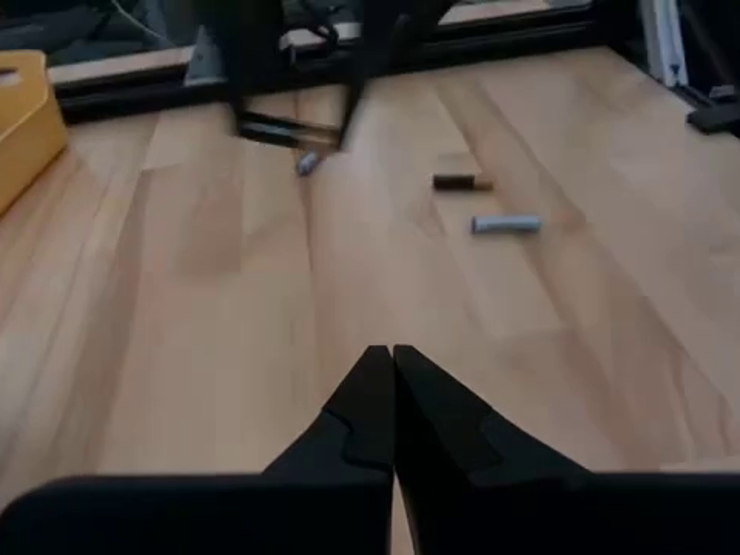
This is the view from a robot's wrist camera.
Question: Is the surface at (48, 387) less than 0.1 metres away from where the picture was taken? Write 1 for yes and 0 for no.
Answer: 0

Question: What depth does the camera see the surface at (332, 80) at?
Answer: 0.514 metres.

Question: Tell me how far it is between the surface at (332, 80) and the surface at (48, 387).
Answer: 0.389 metres.

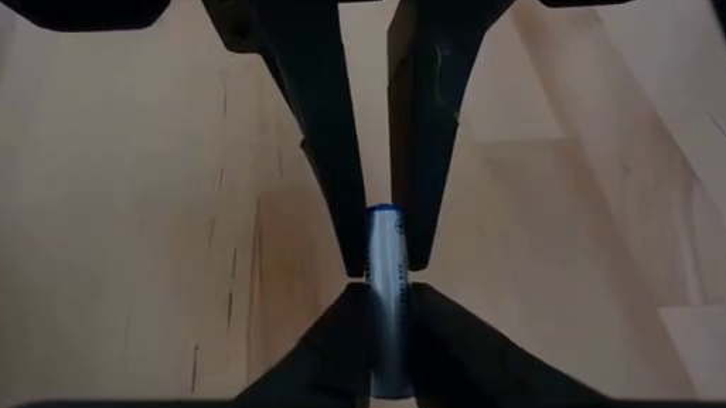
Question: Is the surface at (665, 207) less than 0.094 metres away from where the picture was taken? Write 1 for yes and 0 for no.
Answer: 0

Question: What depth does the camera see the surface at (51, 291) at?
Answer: 0.147 metres.

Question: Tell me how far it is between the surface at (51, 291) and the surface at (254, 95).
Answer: 0.111 metres.

